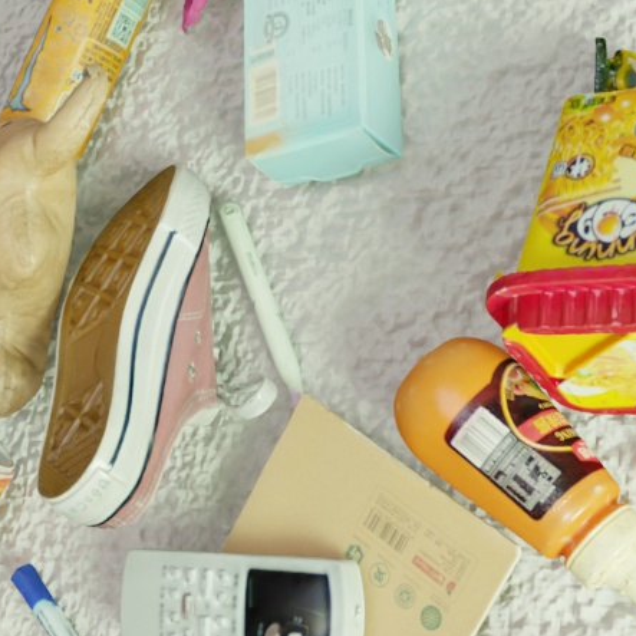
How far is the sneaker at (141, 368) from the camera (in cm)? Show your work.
Edge pixels: (144, 186), (141, 514)
Physical span across the view: about 18.1 cm
Apparent span = sqrt((144 - 141)^2 + (514 - 186)^2) = 328 px
Focal length: about 1320 px
Distance = focal length * physical span / apparent span = 1320 * 18.1 / 328 = 72.8 cm
